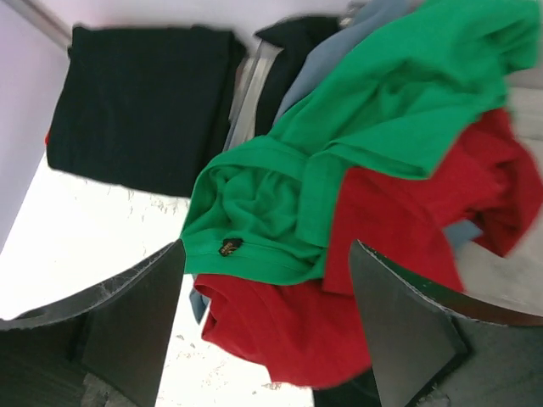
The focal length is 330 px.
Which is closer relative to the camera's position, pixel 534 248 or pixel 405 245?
pixel 405 245

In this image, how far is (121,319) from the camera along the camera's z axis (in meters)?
0.09

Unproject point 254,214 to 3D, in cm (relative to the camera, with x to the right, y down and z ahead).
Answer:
(-1.3, 0.9, 28.0)

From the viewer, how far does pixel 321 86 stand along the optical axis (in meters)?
0.28

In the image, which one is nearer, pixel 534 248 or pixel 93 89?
pixel 534 248

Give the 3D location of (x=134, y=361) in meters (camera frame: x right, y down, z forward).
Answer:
(-0.039, 0.045, 0.095)

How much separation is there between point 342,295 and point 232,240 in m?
0.09

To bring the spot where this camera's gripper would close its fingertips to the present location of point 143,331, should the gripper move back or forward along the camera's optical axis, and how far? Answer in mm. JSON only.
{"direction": "back", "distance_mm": 47}

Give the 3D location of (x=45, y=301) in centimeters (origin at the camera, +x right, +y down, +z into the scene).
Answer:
(-32.7, 14.1, 47.7)

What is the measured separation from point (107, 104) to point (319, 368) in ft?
1.39

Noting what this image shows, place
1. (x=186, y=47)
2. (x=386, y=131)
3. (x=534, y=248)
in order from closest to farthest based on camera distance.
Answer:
(x=386, y=131) → (x=534, y=248) → (x=186, y=47)

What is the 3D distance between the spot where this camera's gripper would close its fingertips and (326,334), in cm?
11.4

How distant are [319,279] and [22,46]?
59.9 cm

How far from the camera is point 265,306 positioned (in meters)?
0.24

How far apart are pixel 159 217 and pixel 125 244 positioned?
6.4 centimetres

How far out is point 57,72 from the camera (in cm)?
58.4

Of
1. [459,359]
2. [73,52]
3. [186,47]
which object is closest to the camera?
[459,359]

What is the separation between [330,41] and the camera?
0.31m

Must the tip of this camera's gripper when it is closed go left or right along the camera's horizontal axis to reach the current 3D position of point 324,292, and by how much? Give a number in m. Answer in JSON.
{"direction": "right", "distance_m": 0.042}

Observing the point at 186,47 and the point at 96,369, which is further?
the point at 186,47

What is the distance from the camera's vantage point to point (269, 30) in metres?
0.35

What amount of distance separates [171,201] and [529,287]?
0.43 meters

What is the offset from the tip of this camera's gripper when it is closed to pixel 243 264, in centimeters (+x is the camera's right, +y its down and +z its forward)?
(-1.7, 2.4, 9.6)

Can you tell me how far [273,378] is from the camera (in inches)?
9.48

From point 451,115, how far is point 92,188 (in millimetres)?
485

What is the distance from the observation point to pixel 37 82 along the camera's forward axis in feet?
1.83

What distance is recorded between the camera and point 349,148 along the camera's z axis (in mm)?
253
